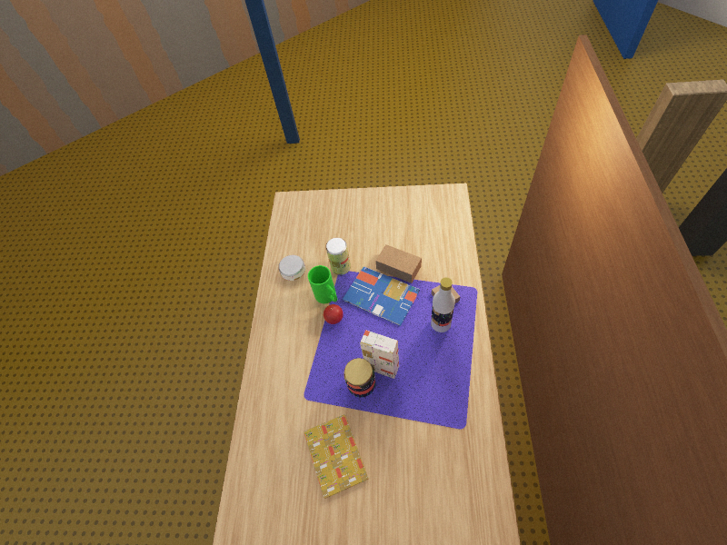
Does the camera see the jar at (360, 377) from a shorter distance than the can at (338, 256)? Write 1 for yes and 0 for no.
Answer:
1
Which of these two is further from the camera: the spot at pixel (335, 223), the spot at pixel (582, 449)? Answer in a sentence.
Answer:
Comparing the spot at pixel (335, 223) with the spot at pixel (582, 449), the object at greater depth is the spot at pixel (335, 223).
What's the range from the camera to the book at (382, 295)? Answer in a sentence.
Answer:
From the viewpoint of this photo, the book at (382, 295) is 1.36 m away.
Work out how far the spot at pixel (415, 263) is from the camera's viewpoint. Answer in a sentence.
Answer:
The spot at pixel (415, 263) is at a depth of 1.37 m.
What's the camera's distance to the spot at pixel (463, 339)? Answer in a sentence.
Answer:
Relative to the camera, the spot at pixel (463, 339) sits at a depth of 1.27 m.
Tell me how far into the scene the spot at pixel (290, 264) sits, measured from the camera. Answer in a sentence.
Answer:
In camera coordinates, the spot at pixel (290, 264) has a depth of 1.43 m.
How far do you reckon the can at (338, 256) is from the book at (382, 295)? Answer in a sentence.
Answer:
The can at (338, 256) and the book at (382, 295) sit about 0.18 m from each other.
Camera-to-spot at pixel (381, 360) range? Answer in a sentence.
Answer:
The spot at pixel (381, 360) is at a depth of 1.14 m.
